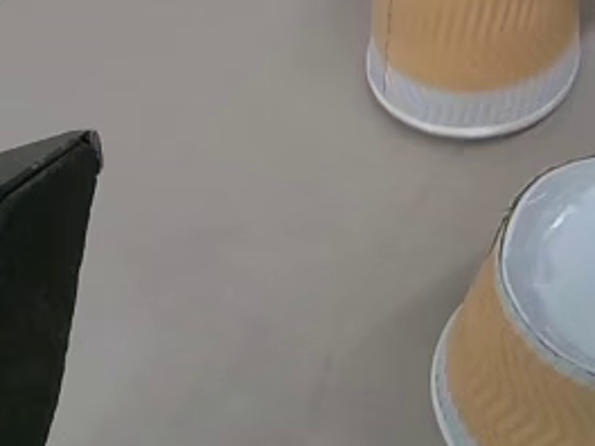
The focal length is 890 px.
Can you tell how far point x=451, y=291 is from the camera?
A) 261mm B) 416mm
A
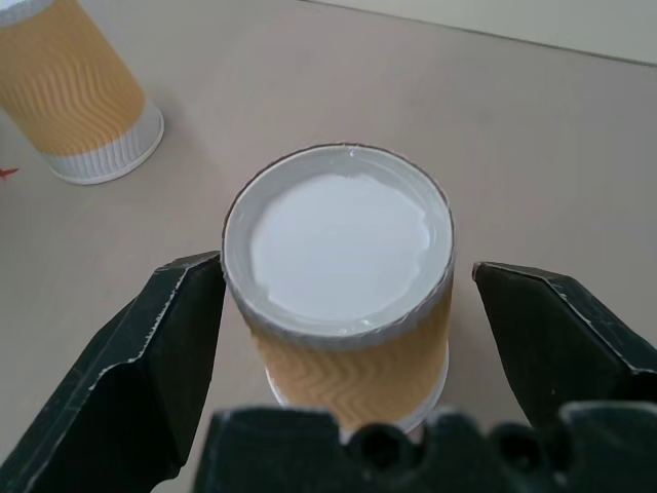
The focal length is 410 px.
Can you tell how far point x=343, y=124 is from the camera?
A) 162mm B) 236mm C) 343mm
B
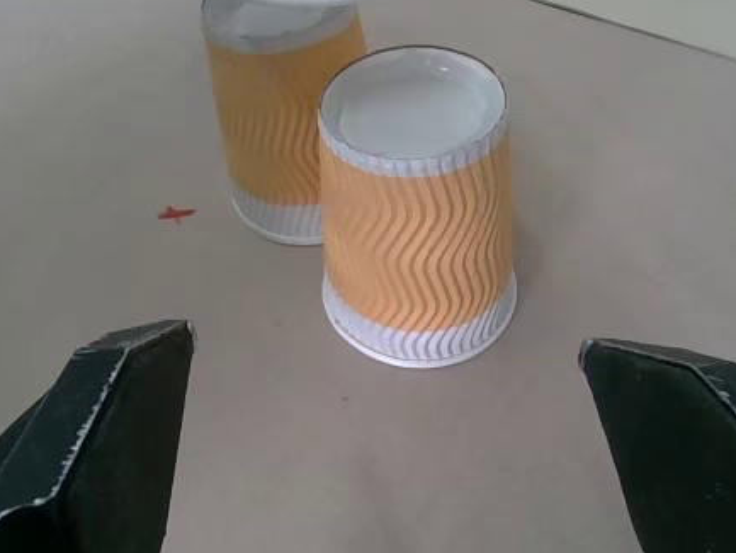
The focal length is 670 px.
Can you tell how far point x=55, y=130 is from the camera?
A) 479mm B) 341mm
B
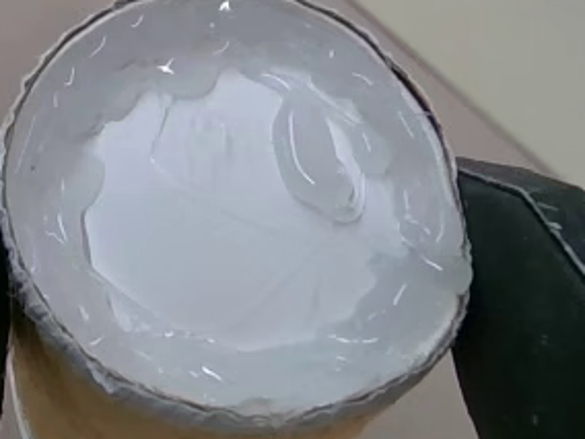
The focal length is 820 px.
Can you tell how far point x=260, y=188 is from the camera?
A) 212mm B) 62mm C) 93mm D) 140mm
C
